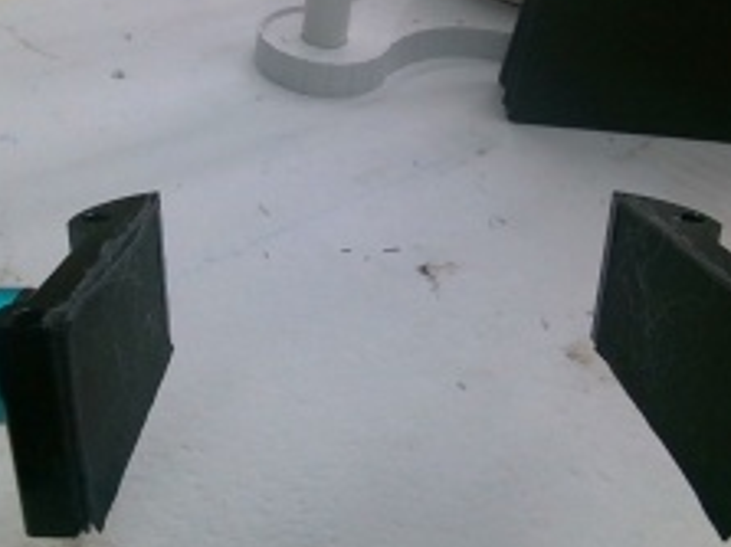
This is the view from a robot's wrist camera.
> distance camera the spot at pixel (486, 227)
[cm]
around 24.7 centimetres
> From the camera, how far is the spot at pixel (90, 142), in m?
around 0.245 metres
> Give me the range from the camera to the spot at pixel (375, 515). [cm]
around 16.3 centimetres
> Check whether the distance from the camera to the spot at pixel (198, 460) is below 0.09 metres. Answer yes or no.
no
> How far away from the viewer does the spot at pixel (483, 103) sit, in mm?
around 312 millimetres
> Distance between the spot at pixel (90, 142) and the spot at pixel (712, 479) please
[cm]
around 22.2 centimetres
